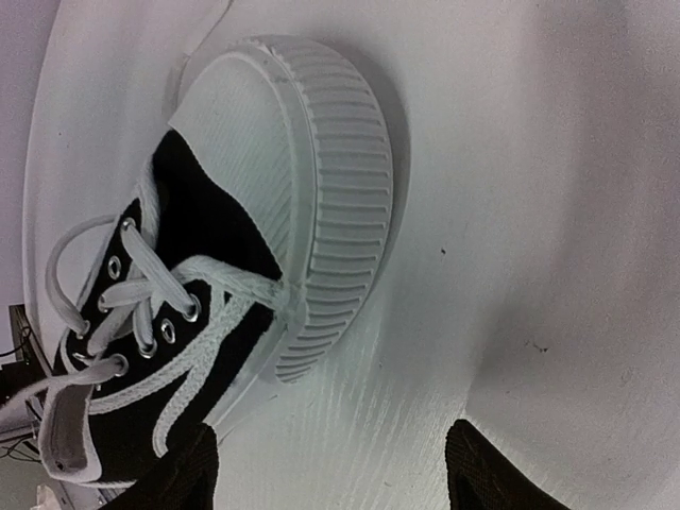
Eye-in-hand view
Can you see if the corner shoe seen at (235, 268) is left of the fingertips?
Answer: Yes
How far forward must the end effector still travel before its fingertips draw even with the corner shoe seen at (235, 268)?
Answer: 2.8 centimeters
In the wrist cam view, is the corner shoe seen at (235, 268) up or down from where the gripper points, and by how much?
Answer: Up: 4.0 centimeters
